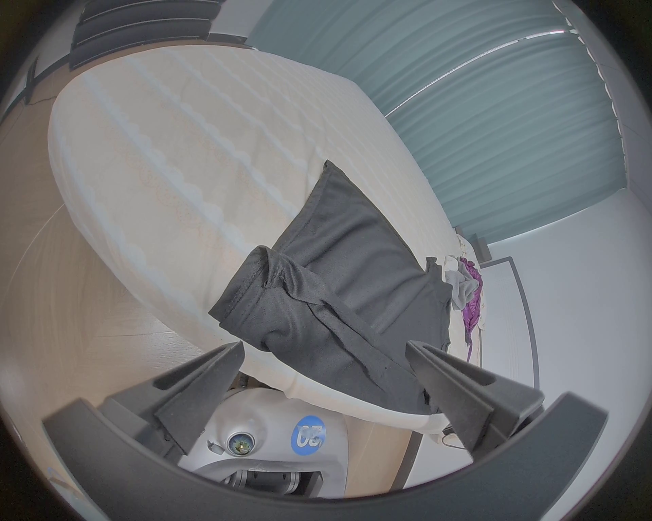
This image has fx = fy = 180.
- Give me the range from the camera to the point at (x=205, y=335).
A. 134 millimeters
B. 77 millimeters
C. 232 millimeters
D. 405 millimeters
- A
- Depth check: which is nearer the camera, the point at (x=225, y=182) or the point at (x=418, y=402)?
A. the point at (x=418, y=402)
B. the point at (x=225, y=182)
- B
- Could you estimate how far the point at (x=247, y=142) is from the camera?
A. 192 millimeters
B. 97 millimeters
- A
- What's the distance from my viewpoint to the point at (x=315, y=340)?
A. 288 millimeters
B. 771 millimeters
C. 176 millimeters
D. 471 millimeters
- C
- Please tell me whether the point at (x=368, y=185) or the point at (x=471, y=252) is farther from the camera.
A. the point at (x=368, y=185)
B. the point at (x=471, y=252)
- B
